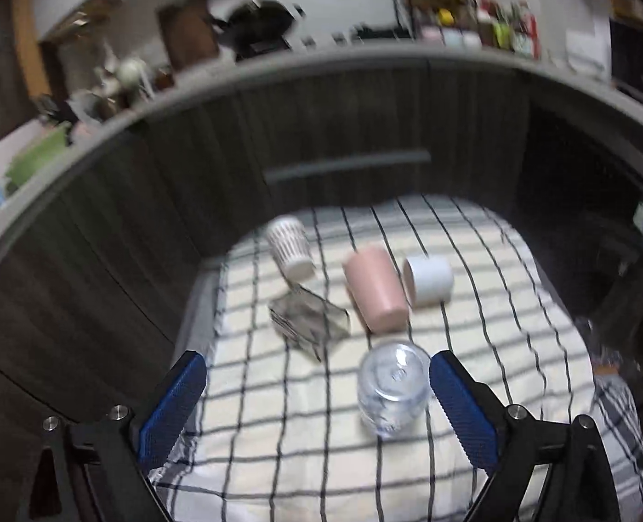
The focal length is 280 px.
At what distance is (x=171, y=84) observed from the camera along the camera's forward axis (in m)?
0.997

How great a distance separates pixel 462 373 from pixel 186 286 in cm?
110.6

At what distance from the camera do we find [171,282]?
92.3 cm

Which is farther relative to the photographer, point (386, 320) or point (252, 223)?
point (252, 223)

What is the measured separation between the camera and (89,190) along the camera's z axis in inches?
21.41

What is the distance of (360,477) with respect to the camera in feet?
0.785

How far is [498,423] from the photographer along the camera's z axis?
6.0 cm

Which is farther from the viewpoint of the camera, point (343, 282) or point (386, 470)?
point (343, 282)

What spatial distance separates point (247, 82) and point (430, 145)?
636 millimetres

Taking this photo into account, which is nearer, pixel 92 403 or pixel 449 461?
pixel 449 461

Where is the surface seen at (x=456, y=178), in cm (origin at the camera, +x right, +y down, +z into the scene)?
(51.3, -32.0, 96.1)

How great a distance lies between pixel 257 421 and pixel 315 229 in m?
0.378

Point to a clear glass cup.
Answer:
(393, 388)

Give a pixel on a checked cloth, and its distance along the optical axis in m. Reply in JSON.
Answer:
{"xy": [504, 312], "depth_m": 0.357}

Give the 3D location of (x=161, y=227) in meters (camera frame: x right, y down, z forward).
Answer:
(-0.573, -0.127, 0.896)

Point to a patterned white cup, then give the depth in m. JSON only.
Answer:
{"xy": [289, 248], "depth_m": 0.455}

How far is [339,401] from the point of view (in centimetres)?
31.5

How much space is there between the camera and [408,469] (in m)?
0.236

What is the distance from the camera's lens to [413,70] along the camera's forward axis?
0.692 meters

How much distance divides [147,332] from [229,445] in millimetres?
618

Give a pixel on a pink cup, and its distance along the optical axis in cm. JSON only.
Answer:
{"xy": [374, 288], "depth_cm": 36.1}

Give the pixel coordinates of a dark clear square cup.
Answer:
(307, 322)
